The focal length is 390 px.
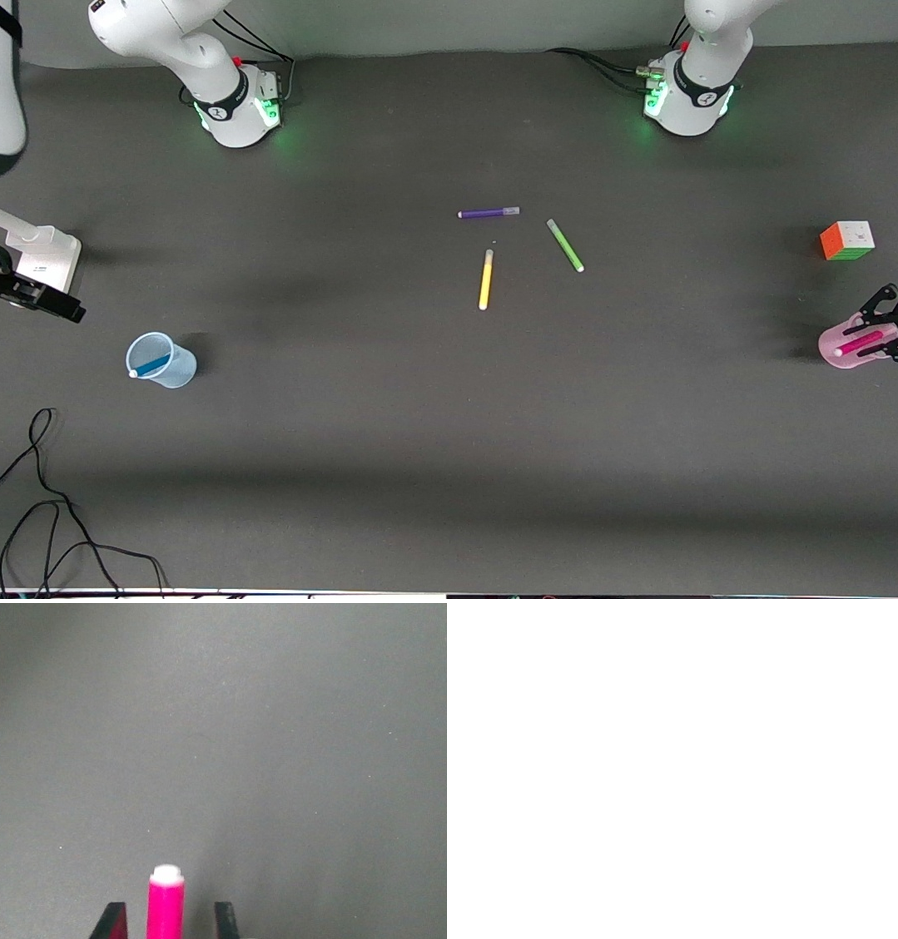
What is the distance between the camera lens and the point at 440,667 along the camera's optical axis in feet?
1.31

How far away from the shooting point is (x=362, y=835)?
12.34 inches

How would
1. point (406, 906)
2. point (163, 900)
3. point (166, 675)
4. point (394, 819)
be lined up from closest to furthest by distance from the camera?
1. point (163, 900)
2. point (406, 906)
3. point (394, 819)
4. point (166, 675)

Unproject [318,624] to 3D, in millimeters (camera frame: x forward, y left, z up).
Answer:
(399, -93, 145)

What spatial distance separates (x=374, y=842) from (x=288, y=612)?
239mm

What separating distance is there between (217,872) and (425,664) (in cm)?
29.2

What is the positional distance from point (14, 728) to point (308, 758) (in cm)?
24.7

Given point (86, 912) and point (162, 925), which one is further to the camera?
point (86, 912)

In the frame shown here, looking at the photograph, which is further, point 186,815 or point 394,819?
point 394,819

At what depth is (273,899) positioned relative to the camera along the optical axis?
0.28m

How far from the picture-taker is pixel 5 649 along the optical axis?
1.105ft

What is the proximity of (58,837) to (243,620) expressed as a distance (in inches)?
10.48

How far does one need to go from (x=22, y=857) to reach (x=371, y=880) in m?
0.26

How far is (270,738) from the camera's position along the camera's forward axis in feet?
1.11

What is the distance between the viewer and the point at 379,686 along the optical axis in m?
0.38

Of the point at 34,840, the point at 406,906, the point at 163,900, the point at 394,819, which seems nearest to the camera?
the point at 163,900

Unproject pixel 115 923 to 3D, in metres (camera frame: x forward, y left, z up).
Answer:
(0.136, 0.040, -0.056)

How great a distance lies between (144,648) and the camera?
358mm

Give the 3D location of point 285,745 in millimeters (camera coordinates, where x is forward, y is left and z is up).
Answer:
(337, -52, 21)

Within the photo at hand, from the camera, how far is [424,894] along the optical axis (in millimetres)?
301

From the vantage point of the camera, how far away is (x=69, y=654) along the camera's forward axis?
13.53 inches

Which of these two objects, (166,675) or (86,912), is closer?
(86,912)

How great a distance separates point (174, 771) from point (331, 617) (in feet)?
0.77
